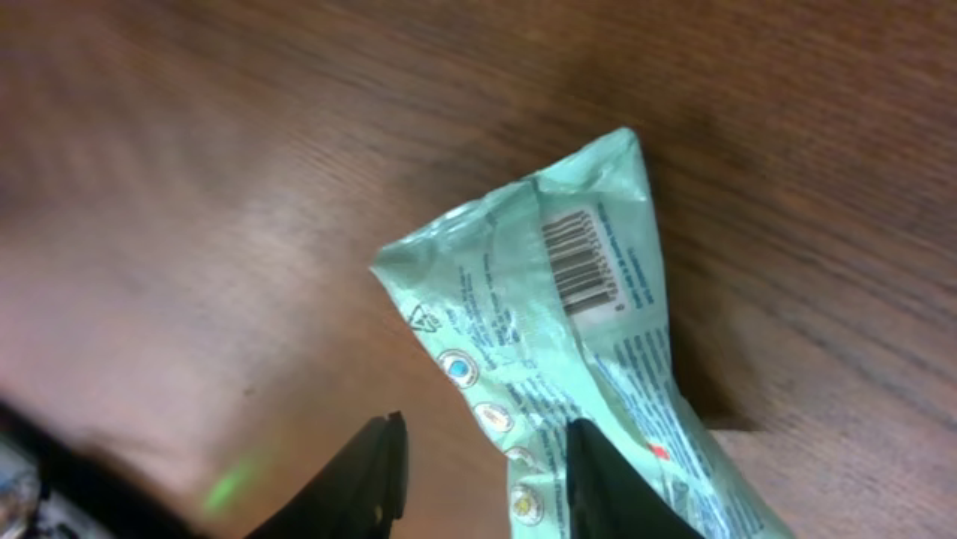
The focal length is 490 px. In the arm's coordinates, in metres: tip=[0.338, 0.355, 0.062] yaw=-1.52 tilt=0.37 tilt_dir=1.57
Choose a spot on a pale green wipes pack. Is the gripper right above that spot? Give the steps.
Pale green wipes pack: at (524, 282)
Where the gripper would land: (554, 298)
Error right in the picture: about 0.000 m
Error up in the picture: about 0.022 m
Picture right, in the arm's axes = (cos(yaw), sin(yaw)) = (cos(-1.52), sin(-1.52)) = (0.051, -0.999)
Picture up, in the arm's axes = (-sin(yaw), cos(yaw)) = (0.999, 0.051)
Move = error right * picture right + error up * picture up = 0.000 * (0.051, -0.999) + 0.022 * (0.999, 0.051) = (0.022, 0.001) m
Goal = tip + move = (0.338, 0.355) + (0.022, 0.001) = (0.360, 0.356) m
Length of the move = sqrt(0.022^2 + 0.001^2) = 0.022 m
Lined up (within 0.02 m)? 0.022 >= 0.02, so no
